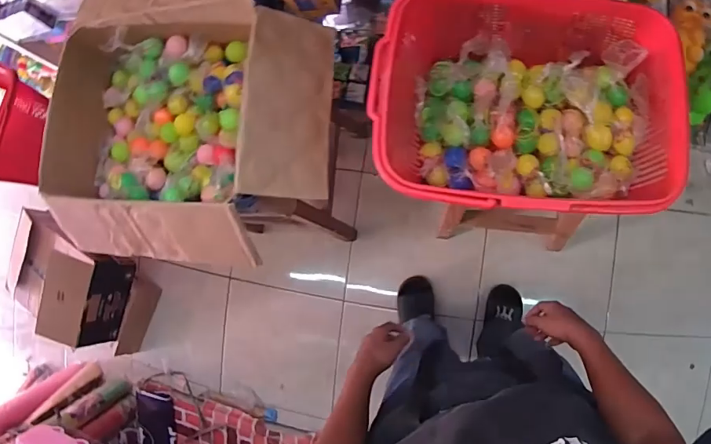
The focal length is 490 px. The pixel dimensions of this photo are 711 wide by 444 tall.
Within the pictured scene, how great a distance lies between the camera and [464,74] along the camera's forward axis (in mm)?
713

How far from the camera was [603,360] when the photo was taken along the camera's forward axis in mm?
517

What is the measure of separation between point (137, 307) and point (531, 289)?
129.2cm

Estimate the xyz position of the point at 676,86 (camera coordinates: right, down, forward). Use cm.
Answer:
(41.4, -17.5, 51.1)

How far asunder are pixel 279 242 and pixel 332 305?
0.262m

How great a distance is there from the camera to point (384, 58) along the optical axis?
58.7 centimetres

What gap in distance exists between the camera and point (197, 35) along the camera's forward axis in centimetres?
73.6

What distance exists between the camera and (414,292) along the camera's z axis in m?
1.383

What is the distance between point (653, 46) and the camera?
54.5 cm

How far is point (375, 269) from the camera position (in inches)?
58.38

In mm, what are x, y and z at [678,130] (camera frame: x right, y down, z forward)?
(403, -112, 503)

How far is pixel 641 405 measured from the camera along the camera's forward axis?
0.422 meters

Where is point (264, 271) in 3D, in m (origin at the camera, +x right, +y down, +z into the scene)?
(-0.299, 0.164, 1.563)

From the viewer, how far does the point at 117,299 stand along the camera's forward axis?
4.748 ft
